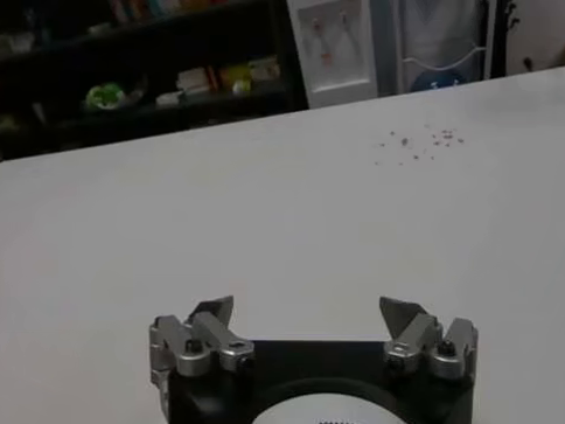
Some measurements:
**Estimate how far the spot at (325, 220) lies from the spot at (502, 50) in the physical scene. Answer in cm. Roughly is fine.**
approximately 166 cm

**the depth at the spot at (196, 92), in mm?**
approximately 1945 mm

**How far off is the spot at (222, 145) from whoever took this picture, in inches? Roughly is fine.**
approximately 25 in

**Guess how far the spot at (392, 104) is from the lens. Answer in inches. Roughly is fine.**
approximately 24 in

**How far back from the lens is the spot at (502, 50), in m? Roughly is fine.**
approximately 1.63 m

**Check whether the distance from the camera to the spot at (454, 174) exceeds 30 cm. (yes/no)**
yes

